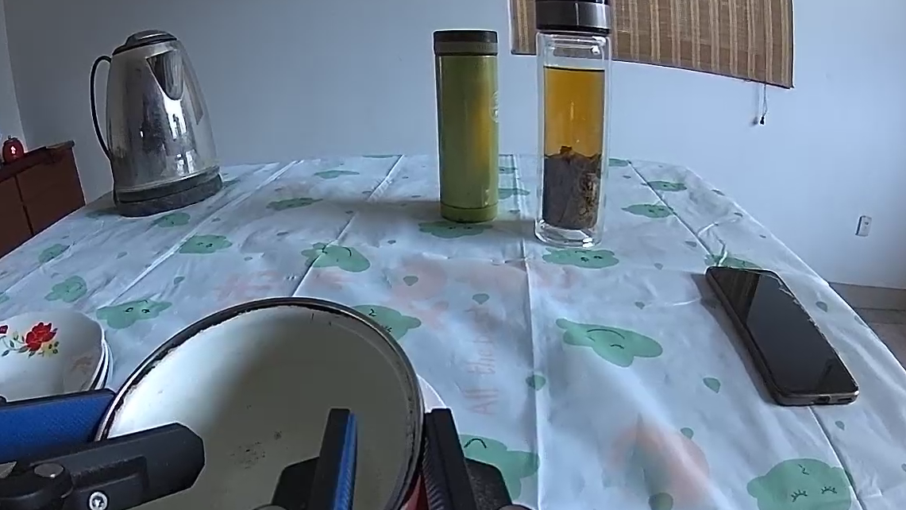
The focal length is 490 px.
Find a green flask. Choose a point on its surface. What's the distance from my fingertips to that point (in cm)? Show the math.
Where the fingertips would meet: at (385, 431), depth ≈ 12.9 cm
Green flask: at (466, 125), depth ≈ 42.4 cm
Forward = object depth − fingertip depth = 42.4 − 12.9 = 29.5 cm
Right of the fingertips ≈ 7.7 cm
Down from the fingertips ≈ -19.4 cm
Total distance = √(forward² + right² + down²) = √(29.5² + 7.7² + (-19.4)²) = 36.1 cm
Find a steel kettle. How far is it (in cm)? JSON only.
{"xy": [159, 117], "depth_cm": 55.7}
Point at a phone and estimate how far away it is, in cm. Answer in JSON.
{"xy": [778, 335], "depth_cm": 24.7}
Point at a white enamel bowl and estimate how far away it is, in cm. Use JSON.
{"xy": [266, 411], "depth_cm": 16.4}
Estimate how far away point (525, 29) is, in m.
1.50
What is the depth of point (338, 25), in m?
1.57
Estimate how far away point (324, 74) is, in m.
1.67
